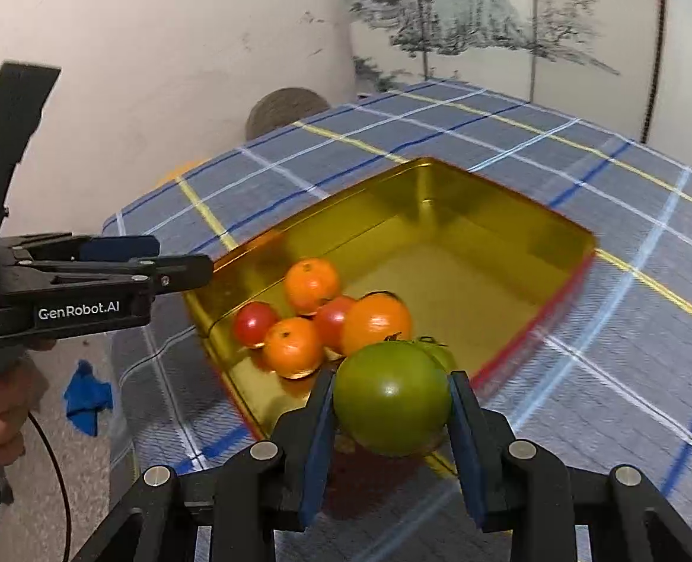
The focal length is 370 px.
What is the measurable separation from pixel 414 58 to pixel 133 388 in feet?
5.081

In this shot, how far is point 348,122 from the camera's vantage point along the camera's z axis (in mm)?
547

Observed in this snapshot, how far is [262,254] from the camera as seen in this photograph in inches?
10.51

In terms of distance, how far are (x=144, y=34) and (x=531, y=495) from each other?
5.735 ft

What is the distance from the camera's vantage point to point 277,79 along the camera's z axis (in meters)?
1.541

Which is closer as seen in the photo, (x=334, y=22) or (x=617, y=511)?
(x=617, y=511)

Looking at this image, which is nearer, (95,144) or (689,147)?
(689,147)

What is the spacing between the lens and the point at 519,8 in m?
0.823

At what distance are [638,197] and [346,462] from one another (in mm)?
399

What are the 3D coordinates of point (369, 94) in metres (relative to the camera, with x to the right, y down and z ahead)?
(0.096, -0.957, 1.696)

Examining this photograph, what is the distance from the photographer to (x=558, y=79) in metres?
0.829

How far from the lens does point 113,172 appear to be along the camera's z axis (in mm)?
1343

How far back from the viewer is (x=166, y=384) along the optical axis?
9.24 inches

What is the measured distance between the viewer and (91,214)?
1.368m

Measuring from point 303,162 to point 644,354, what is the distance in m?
0.425

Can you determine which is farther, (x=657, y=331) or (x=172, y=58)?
(x=172, y=58)

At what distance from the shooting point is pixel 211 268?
0.633 feet

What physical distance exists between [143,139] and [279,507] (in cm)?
170.6

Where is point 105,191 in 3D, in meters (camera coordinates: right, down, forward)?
(-1.104, -0.404, 1.361)

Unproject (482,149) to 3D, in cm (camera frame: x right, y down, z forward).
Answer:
(16.9, -16.9, 41.6)

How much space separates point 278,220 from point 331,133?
0.231 m

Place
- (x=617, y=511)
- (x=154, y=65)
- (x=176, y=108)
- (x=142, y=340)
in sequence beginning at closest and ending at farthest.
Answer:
(x=617, y=511) → (x=142, y=340) → (x=154, y=65) → (x=176, y=108)

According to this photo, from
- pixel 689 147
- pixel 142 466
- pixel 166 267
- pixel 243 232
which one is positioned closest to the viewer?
pixel 166 267
